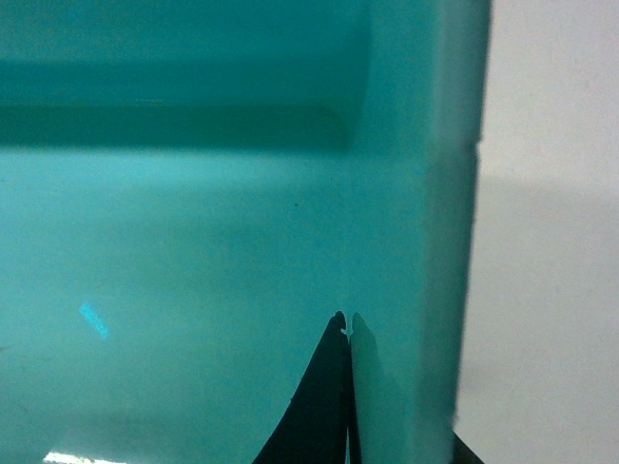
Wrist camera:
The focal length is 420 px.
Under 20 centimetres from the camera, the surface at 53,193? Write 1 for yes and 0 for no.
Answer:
1
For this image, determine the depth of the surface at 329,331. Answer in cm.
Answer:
Its depth is about 9.4 centimetres.
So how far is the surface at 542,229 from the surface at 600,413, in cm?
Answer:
7.2 centimetres or so.
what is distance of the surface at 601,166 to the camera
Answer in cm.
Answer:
15.2 centimetres.
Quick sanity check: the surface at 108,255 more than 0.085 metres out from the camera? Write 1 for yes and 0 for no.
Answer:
1
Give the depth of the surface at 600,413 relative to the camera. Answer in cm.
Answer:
Around 15.5 centimetres.
